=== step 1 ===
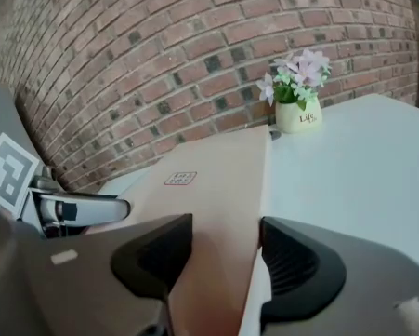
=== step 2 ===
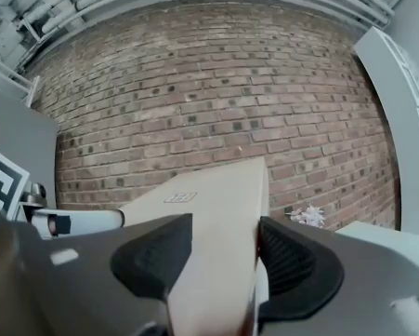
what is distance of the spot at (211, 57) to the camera 60.6 cm
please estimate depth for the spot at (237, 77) 59.4 cm
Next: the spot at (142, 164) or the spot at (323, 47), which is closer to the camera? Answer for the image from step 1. the spot at (323, 47)
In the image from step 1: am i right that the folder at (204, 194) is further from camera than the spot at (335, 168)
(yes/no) no
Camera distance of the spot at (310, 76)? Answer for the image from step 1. 20.2 cm
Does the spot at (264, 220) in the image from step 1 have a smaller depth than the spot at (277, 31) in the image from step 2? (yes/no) yes
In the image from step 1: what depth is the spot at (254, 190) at 11.7 cm
